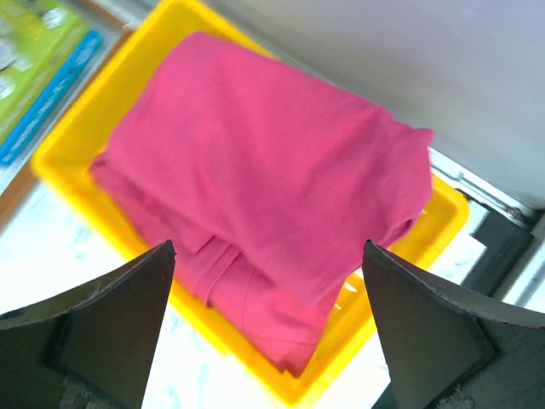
Between point 359,371 and point 123,316, the nearer to the camera turns out to be point 123,316.
For point 44,255 versus point 423,366, closer to the camera is point 423,366.
Of point 366,73 and point 127,295, the more remote from the camera is point 366,73.
The actual distance between point 44,255 and point 127,295 is close to thirty-eight centimetres.
